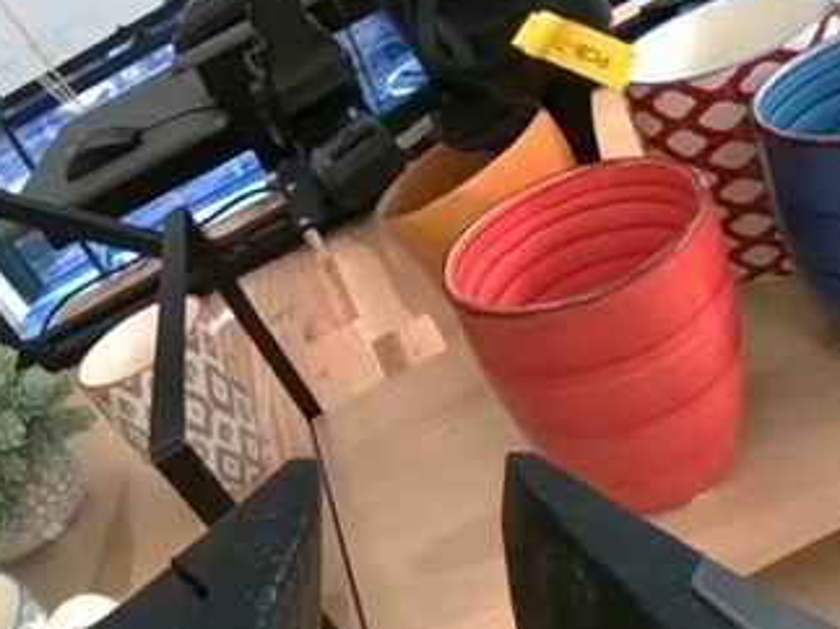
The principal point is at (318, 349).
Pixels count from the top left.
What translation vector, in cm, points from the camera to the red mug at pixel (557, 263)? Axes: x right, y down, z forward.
[8.4, -3.1, 31.4]
